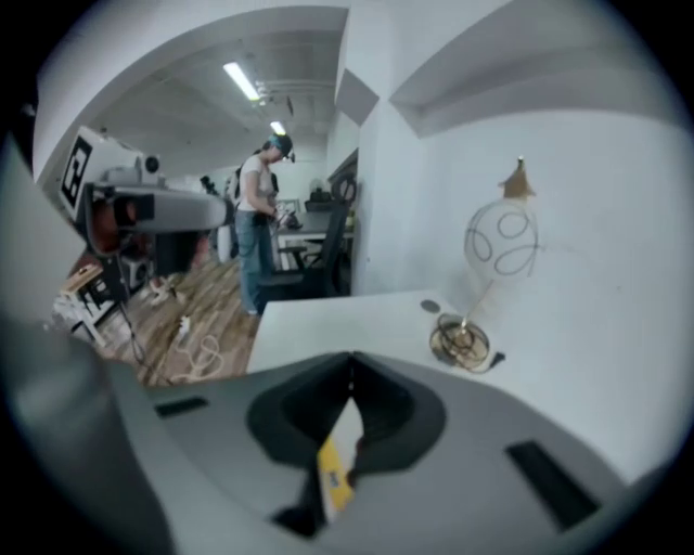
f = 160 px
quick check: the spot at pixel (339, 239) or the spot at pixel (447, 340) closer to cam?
That's the spot at pixel (447, 340).
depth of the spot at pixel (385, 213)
Its depth is about 28.5 inches.
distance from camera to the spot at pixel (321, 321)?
About 17.0 inches from the camera.
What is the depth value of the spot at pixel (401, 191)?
Maybe 27.0 inches.
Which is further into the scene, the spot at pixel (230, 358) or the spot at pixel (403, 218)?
the spot at pixel (230, 358)
